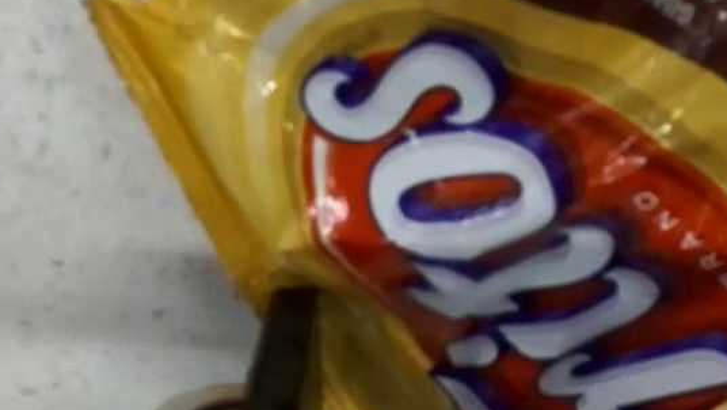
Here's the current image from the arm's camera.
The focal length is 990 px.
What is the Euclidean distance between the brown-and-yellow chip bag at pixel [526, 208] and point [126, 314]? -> 8.1cm
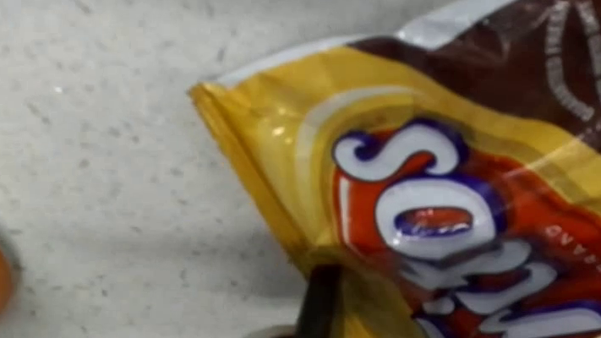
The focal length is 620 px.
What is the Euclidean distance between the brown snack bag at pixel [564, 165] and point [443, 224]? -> 2.7cm
